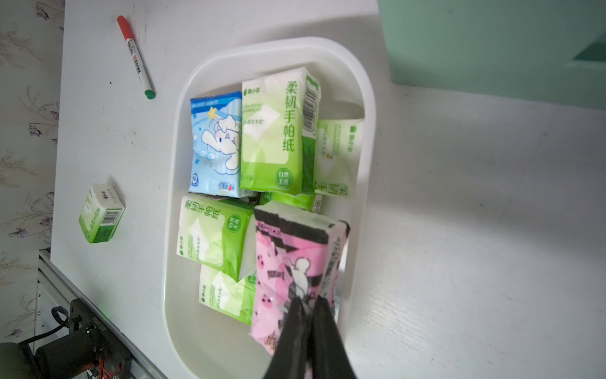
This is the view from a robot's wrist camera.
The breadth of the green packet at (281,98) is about 0.051 m.
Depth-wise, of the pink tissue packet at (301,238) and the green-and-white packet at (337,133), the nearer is the pink tissue packet.
